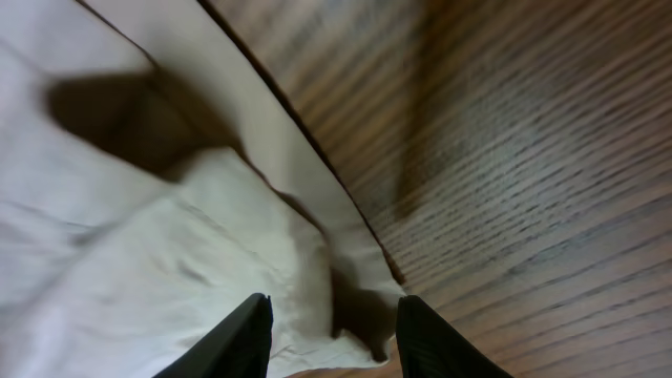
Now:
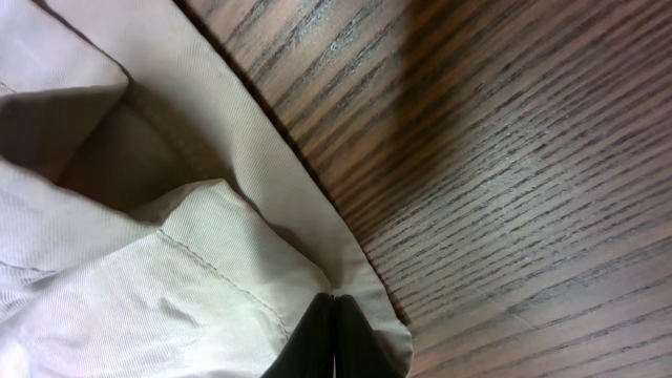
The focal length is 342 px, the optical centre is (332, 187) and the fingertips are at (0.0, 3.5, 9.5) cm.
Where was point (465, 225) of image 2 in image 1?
[470, 192]
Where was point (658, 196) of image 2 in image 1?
[645, 162]
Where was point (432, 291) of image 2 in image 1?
[439, 254]
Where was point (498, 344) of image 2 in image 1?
[499, 305]
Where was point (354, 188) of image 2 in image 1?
[368, 160]
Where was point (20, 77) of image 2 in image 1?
[61, 62]
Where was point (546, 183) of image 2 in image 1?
[543, 152]
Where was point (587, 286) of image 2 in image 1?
[580, 247]
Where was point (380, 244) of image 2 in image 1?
[392, 210]
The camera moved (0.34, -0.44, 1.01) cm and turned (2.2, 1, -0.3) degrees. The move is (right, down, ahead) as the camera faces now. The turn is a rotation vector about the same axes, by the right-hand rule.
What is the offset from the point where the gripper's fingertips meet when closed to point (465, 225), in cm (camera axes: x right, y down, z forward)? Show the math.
Match in image 1: (470, 192)
Lens distortion: small
Corrected for the turn = (470, 192) rotated by (-2.2, -1, 0.3) degrees = (463, 206)
Disparity in y = 206 − 225 = -19 px
Pixels from centre = 206 − 187 = 19 px
Depth = (focal length × move down − pixels from centre × move ahead) ÷ disparity = (342 × (-0.44) − 19 × 1.01) ÷ (-19) = (-150.48 − 19.19) ÷ (-19) = -169.67 ÷ (-19) = 8.9 cm
Right of the camera = (x − centre x) × depth ÷ focal length = (465 − 332) × 8.9 ÷ 342 = 3.5 cm
Down from the camera = (y − centre y) × depth ÷ focal length = (225 − 187) × 8.9 ÷ 342 = 1.0 cm
From the fingertips = (right, down, depth) − fingertips = (3.5, 1.0, 8.9) − (0.0, 3.5, 9.5) = (3.5, -2.5, -0.6) cm
Between the fingers? no
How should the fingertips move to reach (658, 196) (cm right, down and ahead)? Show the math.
Match in image 1: (645, 162)
Lens distortion: small
Corrected for the turn = (645, 162) rotated by (-2.2, -1, 0.3) degrees = (634, 177)
Disparity in x = 634 − 658 = -24 px
Pixels from centre = 634 − 332 = 302 px
Depth = (focal length × move right − pixels from centre × move ahead) ÷ disparity = (342 × 0.34 − 302 × 1.01) ÷ (-24) = (116.28 − 305.02) ÷ (-24) = -188.74 ÷ (-24) = 7.9 cm
Right of the camera = (x − centre x) × depth ÷ focal length = (658 − 332) × 7.9 ÷ 342 = 7.5 cm
Down from the camera = (y − centre y) × depth ÷ focal length = (196 − 187) × 7.9 ÷ 342 = 0.2 cm
From the fingertips = (right, down, depth) − fingertips = (7.5, 0.2, 7.9) − (0.0, 3.5, 9.5) = (7.5, -3.3, -1.6) cm
Between the fingers? no
